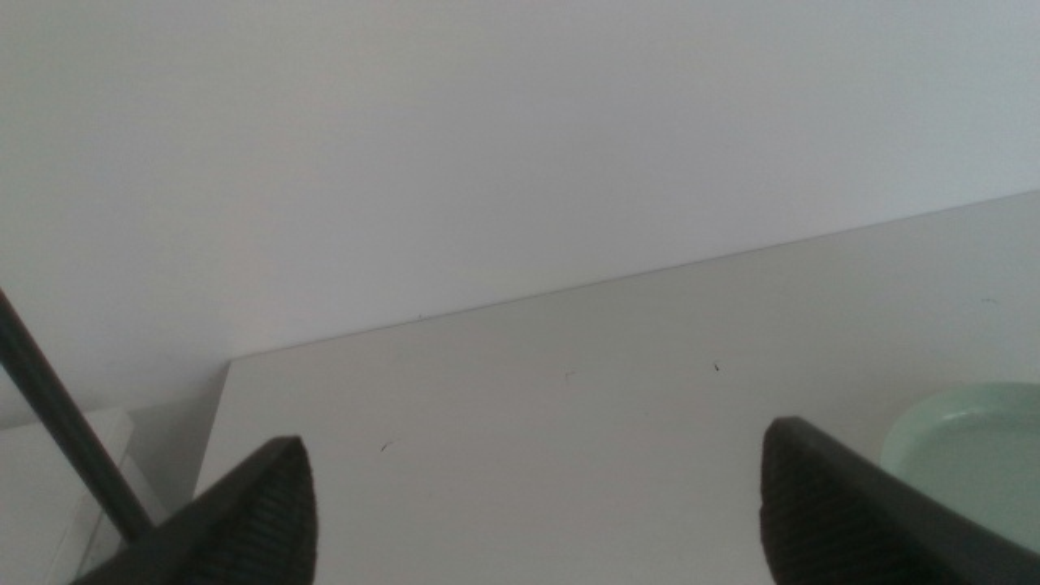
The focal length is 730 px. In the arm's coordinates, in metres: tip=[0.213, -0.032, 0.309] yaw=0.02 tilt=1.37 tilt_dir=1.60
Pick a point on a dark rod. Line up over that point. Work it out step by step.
Dark rod: pixel (65, 423)
Spot straight below the gripper: below the picture
Error right in the picture ≈ -0.292 m
Error up in the picture ≈ 0.247 m
Picture right, in the arm's axes = (cos(yaw), sin(yaw)) = (cos(0.02), sin(0.02)) = (1.000, 0.020)
Picture up, in the arm's axes = (-sin(yaw), cos(yaw)) = (-0.020, 1.000)
Move = error right * picture right + error up * picture up = -0.292 * (1.000, 0.020) + 0.247 * (-0.020, 1.000) = (-0.297, 0.241) m
Target = tip + move = (0.213, -0.032) + (-0.297, 0.241) = (-0.084, 0.209) m
Distance to move = sqrt((-0.297)^2 + 0.241^2) = 0.382 m
Already lined up (within 0.02 m)? 0.382 >= 0.02, so no
